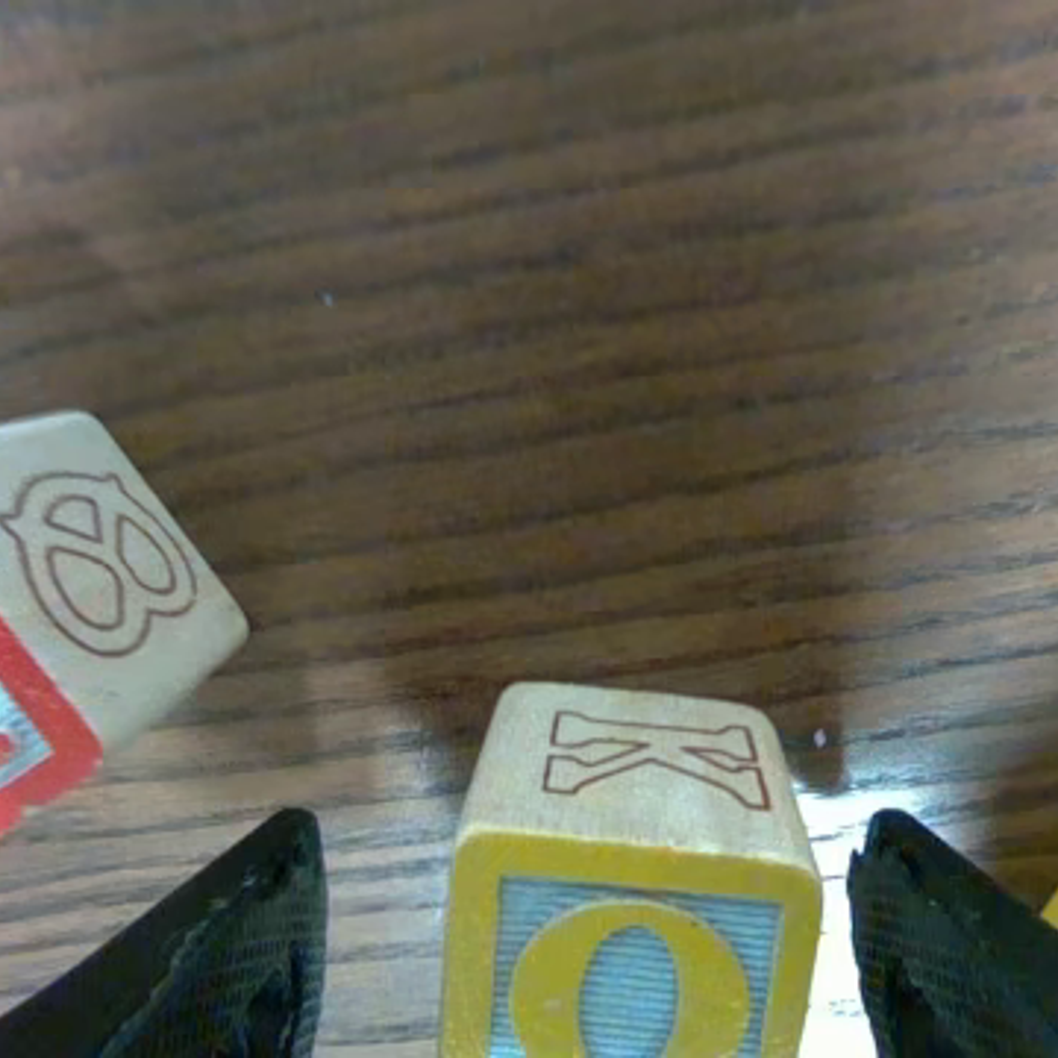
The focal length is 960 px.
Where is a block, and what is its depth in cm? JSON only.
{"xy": [636, 880], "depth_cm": 7.5}
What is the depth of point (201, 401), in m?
0.100
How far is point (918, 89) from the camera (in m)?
0.090
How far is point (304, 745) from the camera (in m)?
0.108
